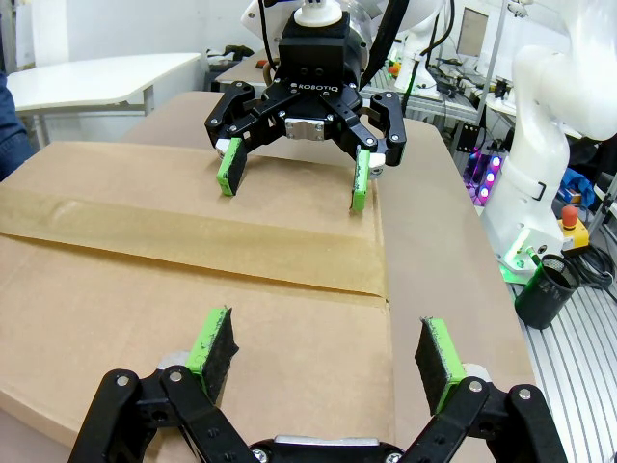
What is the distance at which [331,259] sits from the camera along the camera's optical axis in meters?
0.201

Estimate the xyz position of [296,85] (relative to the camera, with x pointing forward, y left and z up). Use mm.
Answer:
(273, 10, 126)

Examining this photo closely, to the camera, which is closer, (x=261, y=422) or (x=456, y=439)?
(x=456, y=439)

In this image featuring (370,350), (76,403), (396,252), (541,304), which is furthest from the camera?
(541,304)

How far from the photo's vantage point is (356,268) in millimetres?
199

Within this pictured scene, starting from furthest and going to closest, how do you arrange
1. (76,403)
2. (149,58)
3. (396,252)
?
(149,58), (396,252), (76,403)

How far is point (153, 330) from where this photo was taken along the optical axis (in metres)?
0.158

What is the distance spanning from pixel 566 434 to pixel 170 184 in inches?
22.03

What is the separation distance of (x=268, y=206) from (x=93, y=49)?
196.2 centimetres

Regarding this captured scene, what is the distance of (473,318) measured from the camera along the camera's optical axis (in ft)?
1.016

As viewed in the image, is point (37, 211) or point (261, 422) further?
point (37, 211)

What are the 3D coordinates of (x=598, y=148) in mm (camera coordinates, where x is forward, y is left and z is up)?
(1749, -1983, 606)

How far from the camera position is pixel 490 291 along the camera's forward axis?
13.34 inches

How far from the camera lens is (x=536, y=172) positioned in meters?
0.487

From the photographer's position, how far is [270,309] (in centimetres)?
17.9

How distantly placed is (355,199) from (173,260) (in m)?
0.119

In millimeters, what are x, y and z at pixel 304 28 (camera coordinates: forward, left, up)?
(242, 4, 163)

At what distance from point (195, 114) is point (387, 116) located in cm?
50.6

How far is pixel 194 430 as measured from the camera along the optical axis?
73mm

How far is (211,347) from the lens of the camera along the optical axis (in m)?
0.111

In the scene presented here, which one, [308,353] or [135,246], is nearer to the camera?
[308,353]

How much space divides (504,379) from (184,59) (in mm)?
1253

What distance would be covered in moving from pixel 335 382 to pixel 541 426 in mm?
97
